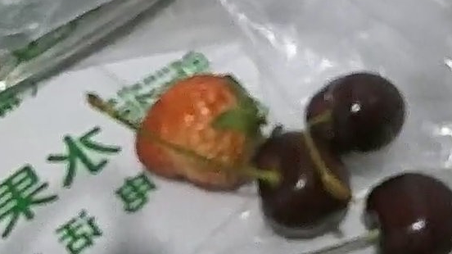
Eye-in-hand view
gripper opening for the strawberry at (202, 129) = 3.3 cm
